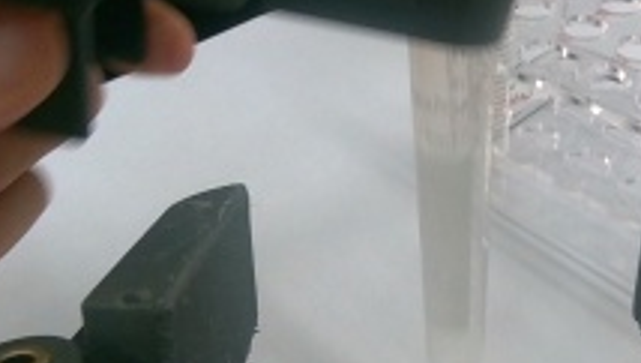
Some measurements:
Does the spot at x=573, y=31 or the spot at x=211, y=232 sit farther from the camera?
the spot at x=573, y=31

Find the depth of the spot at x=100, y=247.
approximately 29.3 centimetres

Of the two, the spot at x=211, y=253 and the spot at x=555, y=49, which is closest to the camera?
the spot at x=211, y=253

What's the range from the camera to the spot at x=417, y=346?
approximately 22.5 centimetres

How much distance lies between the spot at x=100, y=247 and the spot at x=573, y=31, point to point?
approximately 21.4 centimetres

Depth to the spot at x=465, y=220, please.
approximately 14.5 centimetres

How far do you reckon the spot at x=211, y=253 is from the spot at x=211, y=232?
approximately 0.3 centimetres

